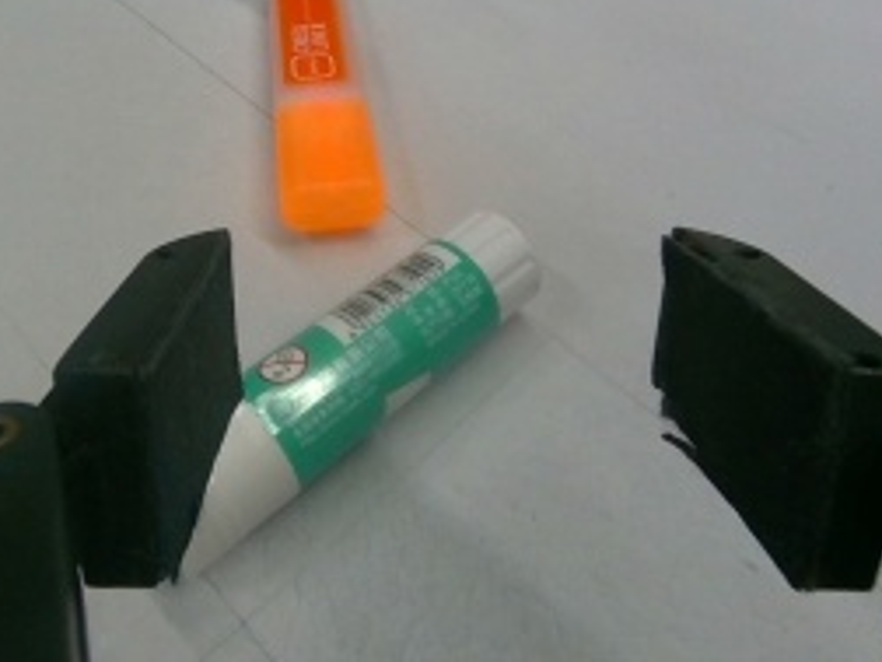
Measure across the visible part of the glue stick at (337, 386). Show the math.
Actual size ≈ 2.4 cm
Opposite edges: (298, 338), (374, 430)
Size in the image = √((374 - 298)² + (430 - 338)²) = 119 px
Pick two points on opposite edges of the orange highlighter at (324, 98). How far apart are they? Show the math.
Actual size ≈ 2.4 cm
Opposite edges: (273, 101), (361, 97)
Size in the image = √((361 - 273)² + (101 - 97)²) = 88 px
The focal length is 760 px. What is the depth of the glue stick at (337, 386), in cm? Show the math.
Depth = focal length × actual size / size in the image = 760 × 2.4 / 119 = 15.3 cm
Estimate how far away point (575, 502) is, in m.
0.157
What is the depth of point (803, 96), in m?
0.238
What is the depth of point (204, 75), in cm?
24.2
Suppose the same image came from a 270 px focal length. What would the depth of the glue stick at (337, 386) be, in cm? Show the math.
Depth = focal length × actual size / size in the image = 270 × 2.4 / 119 = 5.4 cm
